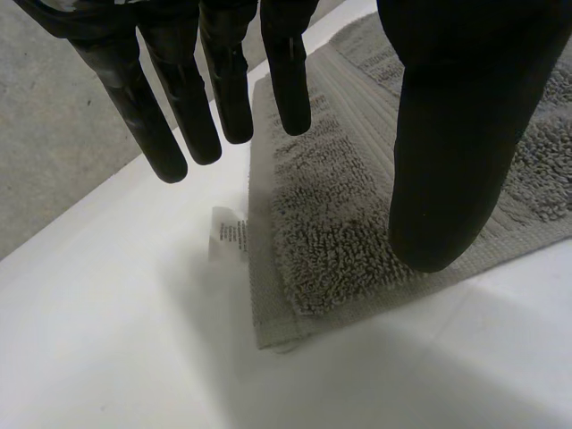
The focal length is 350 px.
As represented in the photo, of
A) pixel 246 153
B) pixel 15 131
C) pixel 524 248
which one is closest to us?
pixel 524 248

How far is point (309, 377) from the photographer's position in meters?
0.110

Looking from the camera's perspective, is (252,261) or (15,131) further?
(15,131)

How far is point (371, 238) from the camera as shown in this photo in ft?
0.449

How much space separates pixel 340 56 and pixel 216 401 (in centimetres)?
32.1

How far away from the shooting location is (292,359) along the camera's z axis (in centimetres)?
11.8

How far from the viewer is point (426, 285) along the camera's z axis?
0.366 ft

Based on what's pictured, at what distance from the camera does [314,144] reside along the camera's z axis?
21.6 cm

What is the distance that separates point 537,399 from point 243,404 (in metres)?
0.083

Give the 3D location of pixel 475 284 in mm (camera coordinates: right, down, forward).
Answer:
(56, 20, 104)

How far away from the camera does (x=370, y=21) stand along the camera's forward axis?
14.79 inches

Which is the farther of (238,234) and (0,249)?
(0,249)

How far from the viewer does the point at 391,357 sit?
10.1 cm

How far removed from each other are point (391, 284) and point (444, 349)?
2.8 centimetres

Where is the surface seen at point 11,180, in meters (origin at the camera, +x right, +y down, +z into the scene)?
(-0.367, -0.049, 0.463)

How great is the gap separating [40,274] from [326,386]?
33.2cm

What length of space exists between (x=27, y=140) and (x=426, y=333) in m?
0.547

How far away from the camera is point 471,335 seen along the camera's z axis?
9.4 cm

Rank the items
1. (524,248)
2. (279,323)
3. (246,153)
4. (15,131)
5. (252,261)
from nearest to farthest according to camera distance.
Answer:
(524,248) < (279,323) < (252,261) < (246,153) < (15,131)

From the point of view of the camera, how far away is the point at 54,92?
1.533 ft

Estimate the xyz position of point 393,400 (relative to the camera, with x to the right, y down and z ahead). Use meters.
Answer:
(0.028, 0.048, 0.092)

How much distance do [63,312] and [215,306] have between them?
147 millimetres
